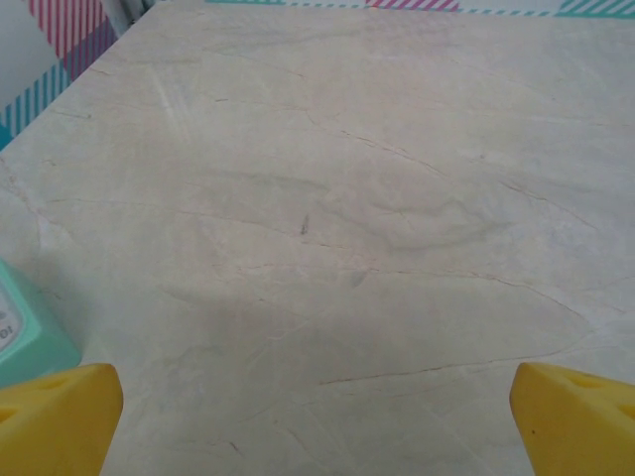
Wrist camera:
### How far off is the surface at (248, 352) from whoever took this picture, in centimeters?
I'd estimate 16.7cm.

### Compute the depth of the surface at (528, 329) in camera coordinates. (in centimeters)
Estimated at 16.5cm.

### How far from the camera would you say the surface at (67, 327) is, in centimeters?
17.9cm.

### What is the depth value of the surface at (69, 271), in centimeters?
The depth is 19.9cm.

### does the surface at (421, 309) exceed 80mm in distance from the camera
Yep.

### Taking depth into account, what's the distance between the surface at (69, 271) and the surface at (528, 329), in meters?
0.221m or so.

